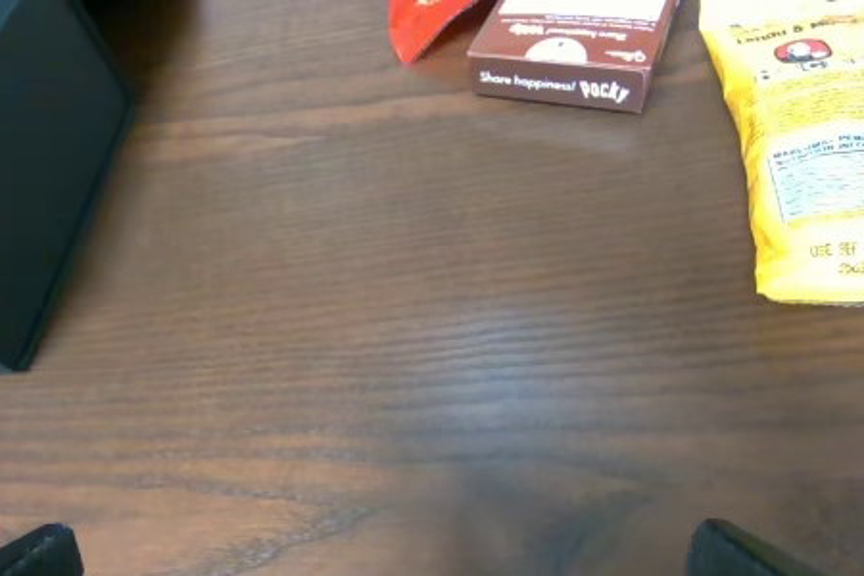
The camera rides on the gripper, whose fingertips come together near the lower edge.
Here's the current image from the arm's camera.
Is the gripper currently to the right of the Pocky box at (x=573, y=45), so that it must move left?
no
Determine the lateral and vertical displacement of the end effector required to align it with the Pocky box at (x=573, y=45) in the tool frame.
right by 8.0 cm, up by 7.7 cm
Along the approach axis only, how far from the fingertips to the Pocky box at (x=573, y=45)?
21.2 cm
